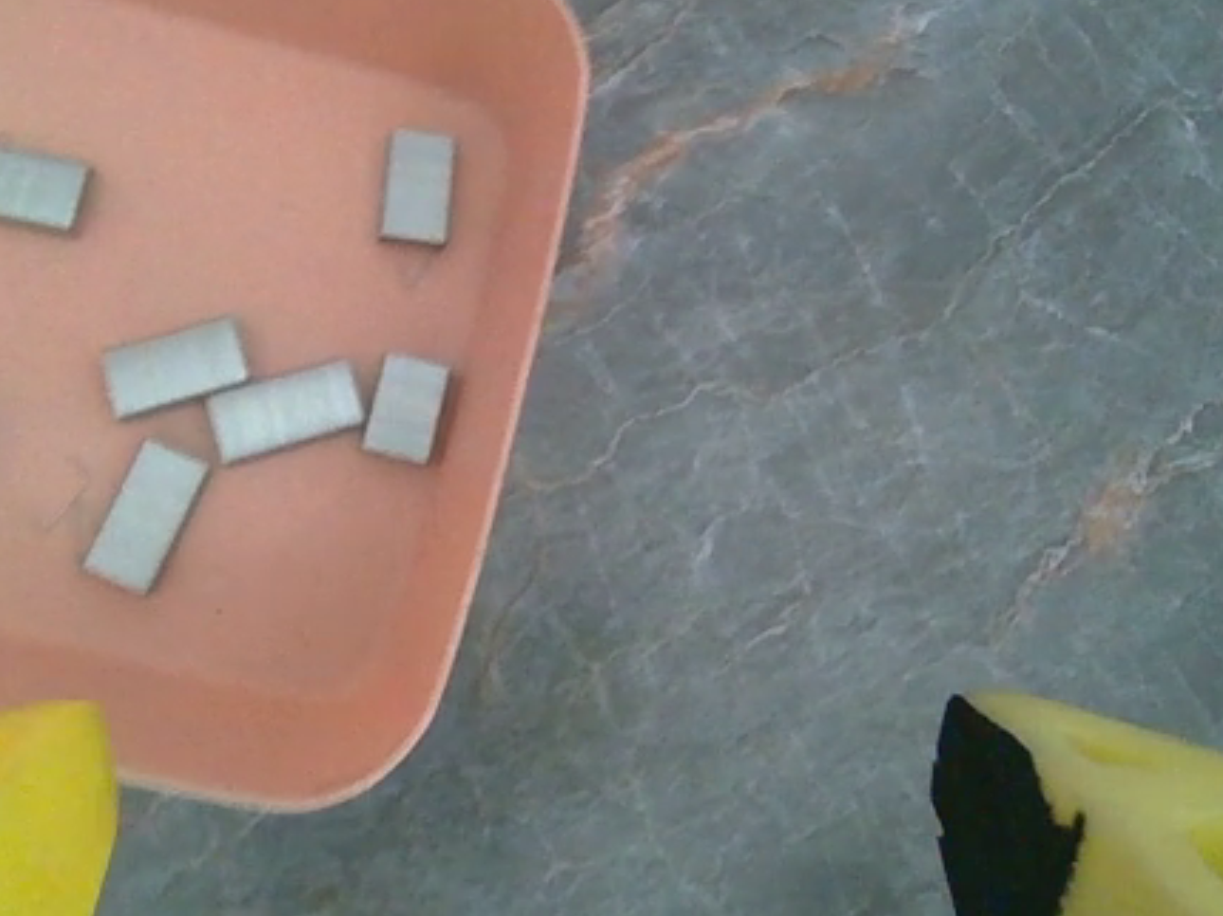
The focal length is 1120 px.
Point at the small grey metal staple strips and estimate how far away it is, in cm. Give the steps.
Position in the image: (282, 413)
Edge pixels: (216, 430), (358, 390)
Size in pixels = sqrt((358 - 216)^2 + (430 - 390)^2) = 148 px
Actual size ≈ 2.5 cm
Distance from the camera = focal length * actual size / size in pixels = 1120 * 2.5 / 148 = 18.9 cm
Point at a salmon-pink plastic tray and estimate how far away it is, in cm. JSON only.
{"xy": [234, 9], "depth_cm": 20.4}
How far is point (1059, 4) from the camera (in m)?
0.234
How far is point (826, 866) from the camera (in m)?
0.198
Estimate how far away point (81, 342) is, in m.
0.199
